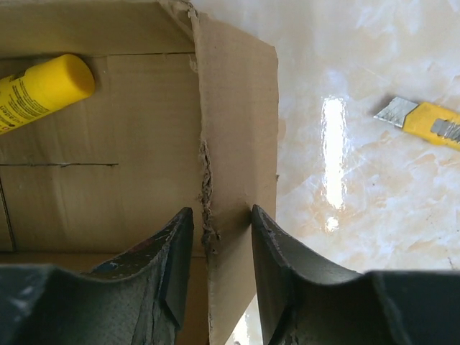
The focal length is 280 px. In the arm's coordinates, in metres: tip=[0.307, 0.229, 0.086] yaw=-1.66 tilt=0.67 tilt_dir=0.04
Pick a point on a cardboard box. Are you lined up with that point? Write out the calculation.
Cardboard box: pixel (175, 132)
Going straight down, the gripper lands at: (222, 213)
Error right in the picture ~ -0.044 m
Error up in the picture ~ 0.037 m
Picture right, in the arm's axes = (cos(yaw), sin(yaw)) = (cos(-1.66), sin(-1.66)) = (-0.089, -0.996)
Picture up, in the arm's axes = (-sin(yaw), cos(yaw)) = (0.996, -0.089)
Move = error right * picture right + error up * picture up = -0.044 * (-0.089, -0.996) + 0.037 * (0.996, -0.089) = (0.041, 0.041) m
Target = tip + move = (0.307, 0.229) + (0.041, 0.041) = (0.348, 0.270) m
Length of the move = sqrt(0.041**2 + 0.041**2) = 0.058 m
Lined up (within 0.02 m)? 0.058 >= 0.02, so no
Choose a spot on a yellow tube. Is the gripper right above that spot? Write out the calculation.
Yellow tube: pixel (32, 93)
Going straight down, the gripper lands at: (222, 213)
Error right in the picture ~ -0.130 m
Error up in the picture ~ 0.064 m
Picture right, in the arm's axes = (cos(yaw), sin(yaw)) = (cos(-1.66), sin(-1.66)) = (-0.089, -0.996)
Picture up, in the arm's axes = (-sin(yaw), cos(yaw)) = (0.996, -0.089)
Move = error right * picture right + error up * picture up = -0.130 * (-0.089, -0.996) + 0.064 * (0.996, -0.089) = (0.075, 0.124) m
Target = tip + move = (0.307, 0.229) + (0.075, 0.124) = (0.382, 0.353) m
Length of the move = sqrt(0.075**2 + 0.124**2) = 0.145 m
Lined up (within 0.02 m)? 0.145 >= 0.02, so no
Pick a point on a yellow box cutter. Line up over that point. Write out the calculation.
Yellow box cutter: pixel (425, 120)
Going straight down, the gripper lands at: (222, 213)
Error right in the picture ~ 0.132 m
Error up in the picture ~ 0.050 m
Picture right, in the arm's axes = (cos(yaw), sin(yaw)) = (cos(-1.66), sin(-1.66)) = (-0.089, -0.996)
Picture up, in the arm's axes = (-sin(yaw), cos(yaw)) = (0.996, -0.089)
Move = error right * picture right + error up * picture up = 0.132 * (-0.089, -0.996) + 0.050 * (0.996, -0.089) = (0.038, -0.136) m
Target = tip + move = (0.307, 0.229) + (0.038, -0.136) = (0.345, 0.093) m
Length of the move = sqrt(0.038**2 + (-0.136)**2) = 0.141 m
Lined up before the move (within 0.02 m)? 0.141 >= 0.02, so no
